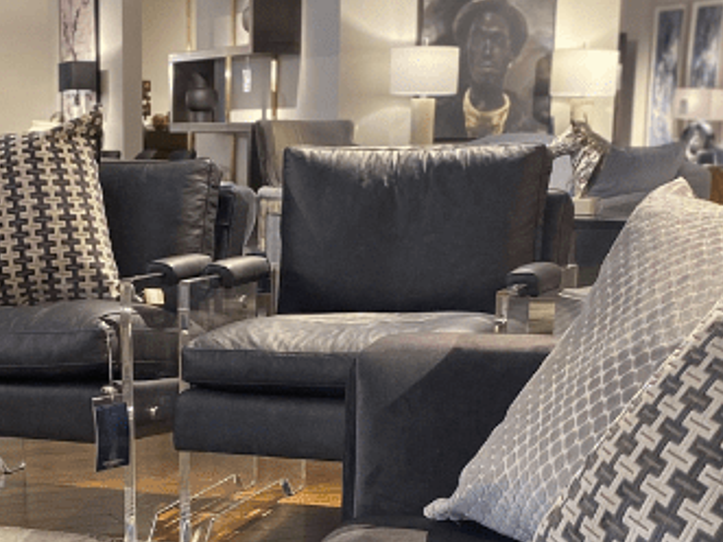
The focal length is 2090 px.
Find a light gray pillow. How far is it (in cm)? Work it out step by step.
Location: (606, 355)
Edge pixels: (475, 521), (719, 206)
Size in the image = √((719 − 475)² + (521 − 206)²) = 398 px
Physical size ≈ 47.9 cm
Depth = focal length × physical size / size in the image = 2090 × 47.9 / 398 = 251.5 cm
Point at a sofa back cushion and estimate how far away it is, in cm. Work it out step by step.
Location: (407, 226)
Edge pixels: (287, 243), (540, 204)
Size in the image = √((540 − 287)² + (243 − 204)²) = 256 px
Physical size ≈ 55.3 cm
Depth = focal length × physical size / size in the image = 2090 × 55.3 / 256 = 451.5 cm
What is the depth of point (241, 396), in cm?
424.7
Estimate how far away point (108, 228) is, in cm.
487.2
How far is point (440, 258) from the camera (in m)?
4.49
